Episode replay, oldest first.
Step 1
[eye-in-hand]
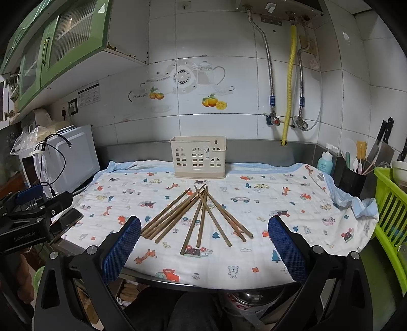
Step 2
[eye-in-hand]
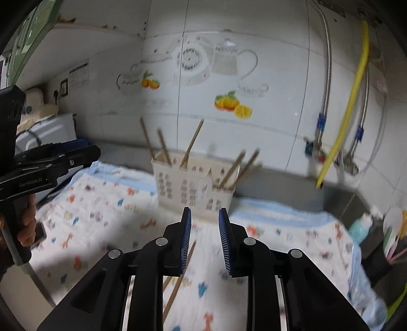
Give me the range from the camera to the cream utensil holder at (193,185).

33.6 cm

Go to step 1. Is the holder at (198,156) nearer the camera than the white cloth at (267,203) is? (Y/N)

N

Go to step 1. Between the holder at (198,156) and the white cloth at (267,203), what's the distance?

27.5 cm

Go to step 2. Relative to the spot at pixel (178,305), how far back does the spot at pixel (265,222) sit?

19.1 cm

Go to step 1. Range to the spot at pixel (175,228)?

35.8 cm

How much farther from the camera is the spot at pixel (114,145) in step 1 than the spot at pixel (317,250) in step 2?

39.7 cm

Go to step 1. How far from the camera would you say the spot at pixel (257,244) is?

29.6 cm

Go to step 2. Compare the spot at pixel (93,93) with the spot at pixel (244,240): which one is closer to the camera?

the spot at pixel (244,240)

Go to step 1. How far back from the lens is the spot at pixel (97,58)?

28.6 cm

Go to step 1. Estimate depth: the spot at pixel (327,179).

45.2 cm

